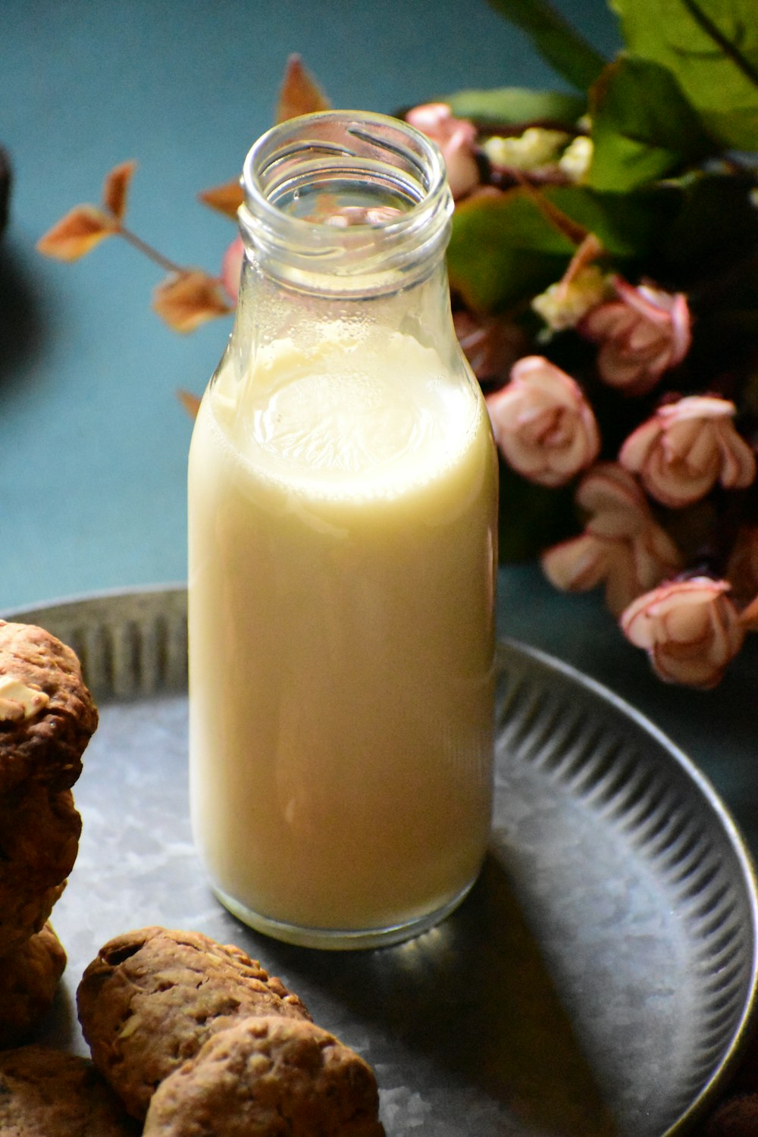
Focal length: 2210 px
Input: Is the glass bottle @ (342, 555) small enough across to fit a 100mm opening?
Output: Yes.
Input: Measure the glass bottle @ (342, 555) for me, longest side.
Output: ~150mm.
Input: Does the bottle neck @ (346, 207) measure less than 70mm from side to side?
Output: Yes.
Input: Set the gripper width for the pink flower bud @ (612, 543): how wide is it?
Output: ~29mm.
Input: Tell me how far into the scene the cookie @ (167, 1005) sits, measured from the camera.
Output: ~370mm.
